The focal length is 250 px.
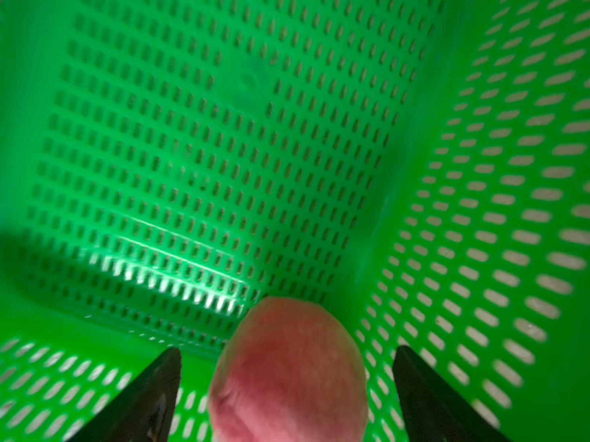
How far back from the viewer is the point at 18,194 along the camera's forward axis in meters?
0.118

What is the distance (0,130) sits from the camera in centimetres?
10.9

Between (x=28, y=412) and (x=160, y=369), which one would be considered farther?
(x=28, y=412)

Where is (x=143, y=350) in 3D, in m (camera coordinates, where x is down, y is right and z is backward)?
(0.071, -0.089, -0.142)

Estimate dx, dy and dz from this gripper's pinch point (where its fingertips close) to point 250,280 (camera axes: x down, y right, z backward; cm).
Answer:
(-1.8, -2.4, -4.9)

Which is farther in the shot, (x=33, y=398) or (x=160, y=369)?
(x=33, y=398)

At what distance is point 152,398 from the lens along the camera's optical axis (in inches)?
2.95

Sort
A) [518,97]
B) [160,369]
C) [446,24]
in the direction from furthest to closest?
[446,24] > [518,97] > [160,369]

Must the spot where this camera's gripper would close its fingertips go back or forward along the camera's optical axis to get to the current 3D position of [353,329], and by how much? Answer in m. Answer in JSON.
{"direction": "forward", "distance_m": 0.059}

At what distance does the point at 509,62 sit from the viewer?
113 mm

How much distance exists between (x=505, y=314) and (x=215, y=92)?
0.153 meters

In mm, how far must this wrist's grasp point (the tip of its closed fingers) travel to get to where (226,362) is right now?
34

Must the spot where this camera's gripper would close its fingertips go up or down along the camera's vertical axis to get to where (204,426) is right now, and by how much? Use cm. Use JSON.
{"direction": "down", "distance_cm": 5.5}

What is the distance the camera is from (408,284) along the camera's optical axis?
0.132 meters

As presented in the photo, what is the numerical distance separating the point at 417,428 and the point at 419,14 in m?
0.173

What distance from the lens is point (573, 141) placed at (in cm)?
8.6

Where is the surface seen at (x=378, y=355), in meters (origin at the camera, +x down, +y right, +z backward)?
(0.069, 0.046, -0.137)

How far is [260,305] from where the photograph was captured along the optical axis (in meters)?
0.134

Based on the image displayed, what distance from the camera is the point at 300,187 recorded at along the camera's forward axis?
139mm

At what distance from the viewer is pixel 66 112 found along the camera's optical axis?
0.118m

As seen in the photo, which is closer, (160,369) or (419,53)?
(160,369)

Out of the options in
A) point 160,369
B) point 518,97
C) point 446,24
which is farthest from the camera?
point 446,24

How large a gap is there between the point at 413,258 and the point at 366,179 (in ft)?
0.154

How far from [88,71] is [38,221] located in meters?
0.076

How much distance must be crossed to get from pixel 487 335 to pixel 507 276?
0.022 m

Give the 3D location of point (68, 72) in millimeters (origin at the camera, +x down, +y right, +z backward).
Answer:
(-67, -109, -115)
